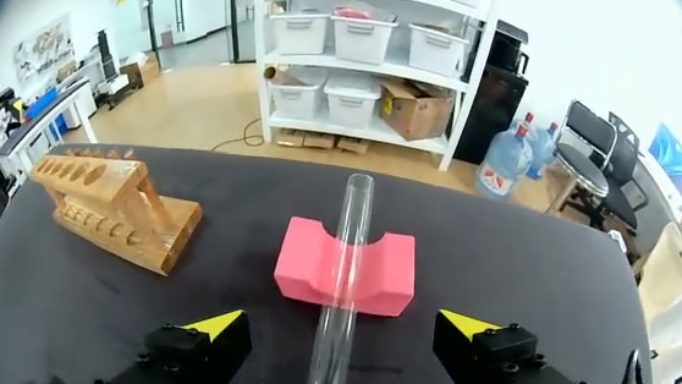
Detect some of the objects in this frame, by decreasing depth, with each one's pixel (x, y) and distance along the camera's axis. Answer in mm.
white storage shelf: [378, 131]; 1423 mm
large water bottle: [542, 142]; 1375 mm
white plastic bin: [302, 102]; 1344 mm
white plastic bin: [352, 98]; 1271 mm
cardboard box: [417, 111]; 1252 mm
large water bottle: [509, 157]; 1191 mm
white storage shelf: [396, 64]; 1112 mm
white plastic bin: [434, 50]; 998 mm
white plastic bin: [306, 32]; 997 mm
white plastic bin: [363, 40]; 982 mm
pink foam block: [304, 270]; 143 mm

